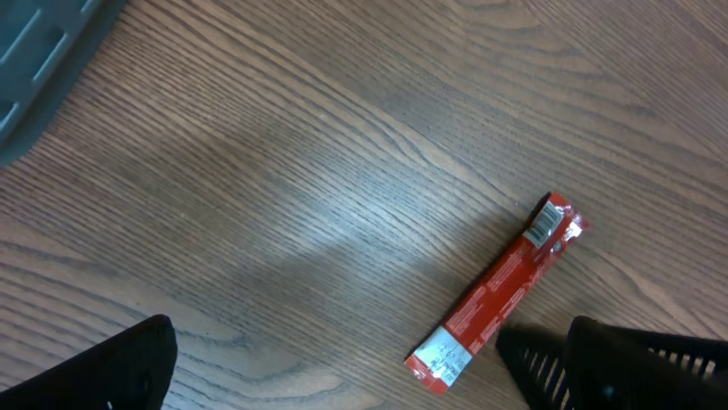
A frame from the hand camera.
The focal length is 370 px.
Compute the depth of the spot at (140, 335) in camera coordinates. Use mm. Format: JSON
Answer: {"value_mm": 81}
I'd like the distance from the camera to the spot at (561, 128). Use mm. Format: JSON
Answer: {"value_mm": 268}
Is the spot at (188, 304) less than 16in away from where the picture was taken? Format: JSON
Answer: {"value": true}
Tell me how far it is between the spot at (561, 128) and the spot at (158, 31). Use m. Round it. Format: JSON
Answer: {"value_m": 0.27}
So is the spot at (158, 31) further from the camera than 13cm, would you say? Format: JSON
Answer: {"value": true}
